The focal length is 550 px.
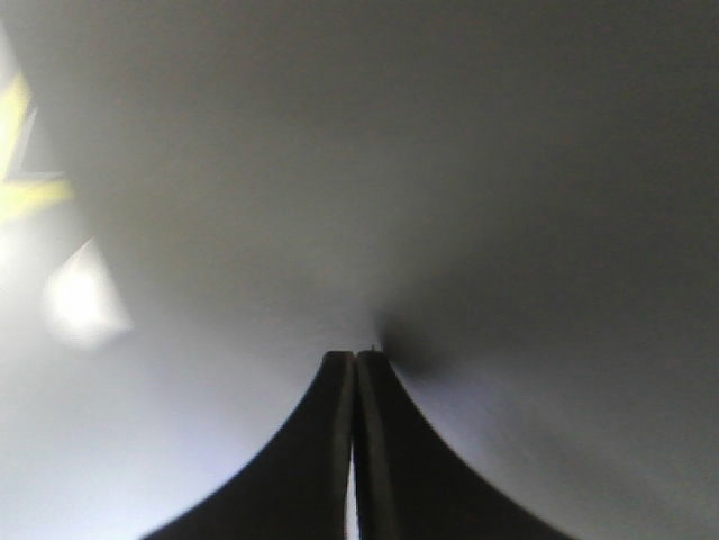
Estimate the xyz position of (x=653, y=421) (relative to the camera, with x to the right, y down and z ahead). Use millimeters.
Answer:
(48, 27, 91)

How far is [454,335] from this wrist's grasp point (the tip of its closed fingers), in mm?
25

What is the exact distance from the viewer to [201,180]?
0.157 meters

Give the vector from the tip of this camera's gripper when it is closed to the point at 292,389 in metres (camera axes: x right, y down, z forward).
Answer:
(-0.019, 0.008, 0.036)

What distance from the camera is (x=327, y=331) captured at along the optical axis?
0.455ft

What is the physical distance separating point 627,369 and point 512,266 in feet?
0.081

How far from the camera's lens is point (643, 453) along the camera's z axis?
0.094m

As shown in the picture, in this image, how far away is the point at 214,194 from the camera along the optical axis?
155 millimetres

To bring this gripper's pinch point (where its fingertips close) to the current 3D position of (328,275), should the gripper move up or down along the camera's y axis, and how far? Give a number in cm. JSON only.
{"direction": "up", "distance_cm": 2.5}

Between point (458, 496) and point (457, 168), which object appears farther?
point (457, 168)

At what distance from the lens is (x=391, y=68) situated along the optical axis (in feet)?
0.339

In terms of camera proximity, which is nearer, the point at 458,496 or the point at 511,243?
the point at 458,496

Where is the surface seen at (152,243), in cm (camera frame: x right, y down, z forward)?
(-7.2, -0.4, 19.3)

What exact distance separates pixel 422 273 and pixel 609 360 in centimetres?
3.7

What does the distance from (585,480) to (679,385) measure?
0.028 metres

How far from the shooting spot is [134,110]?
0.172 meters

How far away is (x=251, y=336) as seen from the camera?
0.167m

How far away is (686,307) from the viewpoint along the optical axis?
0.083 metres

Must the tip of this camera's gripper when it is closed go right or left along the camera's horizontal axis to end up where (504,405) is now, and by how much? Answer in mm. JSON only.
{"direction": "right", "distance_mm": 29}

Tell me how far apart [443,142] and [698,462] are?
0.067 meters

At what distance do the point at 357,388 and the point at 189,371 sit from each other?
0.420ft

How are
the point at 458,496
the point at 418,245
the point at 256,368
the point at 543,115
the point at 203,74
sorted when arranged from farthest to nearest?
the point at 256,368 → the point at 203,74 → the point at 418,245 → the point at 543,115 → the point at 458,496

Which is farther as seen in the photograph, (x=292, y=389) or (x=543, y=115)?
(x=292, y=389)

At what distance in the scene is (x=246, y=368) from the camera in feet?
0.571

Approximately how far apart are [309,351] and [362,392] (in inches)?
1.95

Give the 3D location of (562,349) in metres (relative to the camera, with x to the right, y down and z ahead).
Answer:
(0.036, 0.016, 0.098)

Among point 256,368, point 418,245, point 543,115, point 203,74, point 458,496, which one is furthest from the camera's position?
point 256,368
